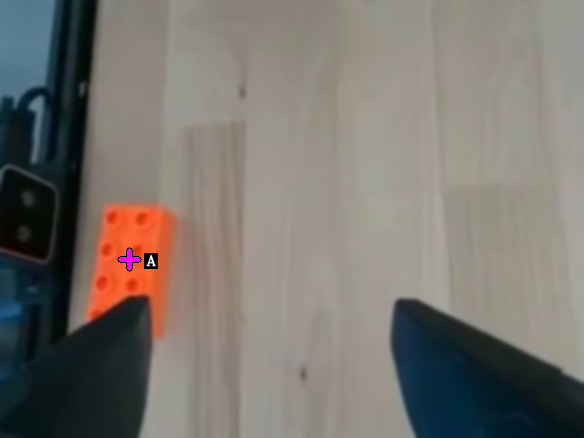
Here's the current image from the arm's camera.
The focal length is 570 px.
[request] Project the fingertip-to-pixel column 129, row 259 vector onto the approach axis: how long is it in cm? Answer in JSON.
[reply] {"answer_cm": 15.4}
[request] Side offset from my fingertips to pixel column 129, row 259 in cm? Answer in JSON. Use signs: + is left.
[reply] {"left_cm": 5.5}
